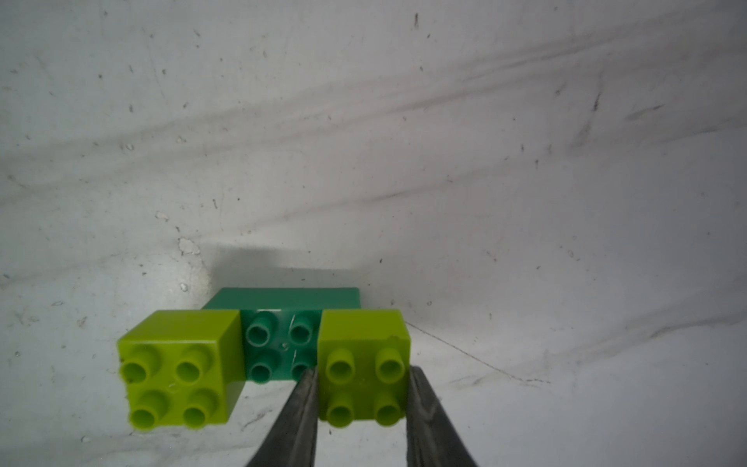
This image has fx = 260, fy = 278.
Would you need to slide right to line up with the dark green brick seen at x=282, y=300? no
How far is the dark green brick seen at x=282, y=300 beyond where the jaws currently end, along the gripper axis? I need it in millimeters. 21
